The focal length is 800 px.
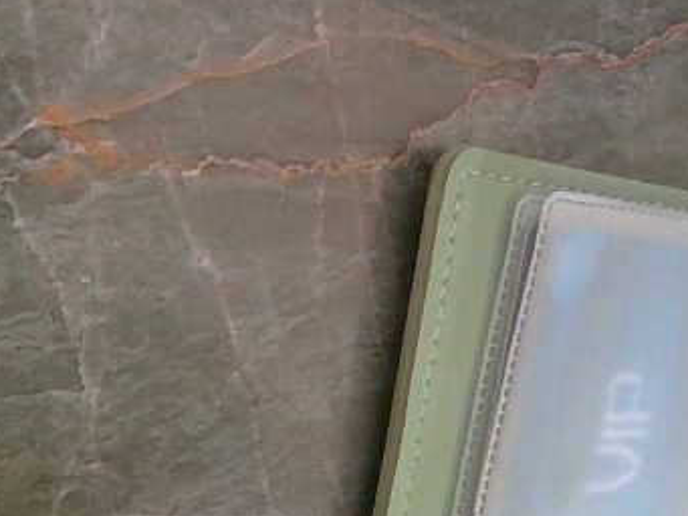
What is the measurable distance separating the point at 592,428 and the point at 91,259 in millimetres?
82

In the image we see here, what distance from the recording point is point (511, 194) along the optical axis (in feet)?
0.382

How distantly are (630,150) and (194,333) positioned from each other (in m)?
0.080

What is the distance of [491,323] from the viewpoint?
0.117m

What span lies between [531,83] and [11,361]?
85 mm

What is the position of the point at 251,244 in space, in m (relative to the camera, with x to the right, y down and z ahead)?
(-0.012, -0.002, 0.106)

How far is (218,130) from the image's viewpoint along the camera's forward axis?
0.335 ft

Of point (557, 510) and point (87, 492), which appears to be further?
point (557, 510)

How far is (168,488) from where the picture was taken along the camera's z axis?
0.343 ft

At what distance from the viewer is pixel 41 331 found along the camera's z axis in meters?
0.094

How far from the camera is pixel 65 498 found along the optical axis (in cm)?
9.8

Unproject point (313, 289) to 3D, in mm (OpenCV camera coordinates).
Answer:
(-4, 5, 112)

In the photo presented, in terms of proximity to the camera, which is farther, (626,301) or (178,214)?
(626,301)

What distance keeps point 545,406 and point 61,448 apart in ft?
0.235

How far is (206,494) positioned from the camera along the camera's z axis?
10.8 centimetres

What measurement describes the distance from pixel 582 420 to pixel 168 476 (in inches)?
2.59

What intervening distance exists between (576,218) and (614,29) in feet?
0.111

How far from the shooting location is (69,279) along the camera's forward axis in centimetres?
9.5

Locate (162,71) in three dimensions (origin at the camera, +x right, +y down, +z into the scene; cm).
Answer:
(-2.2, -2.2, 9.8)

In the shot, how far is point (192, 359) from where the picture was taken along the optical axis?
0.104 metres

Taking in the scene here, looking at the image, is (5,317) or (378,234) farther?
(378,234)
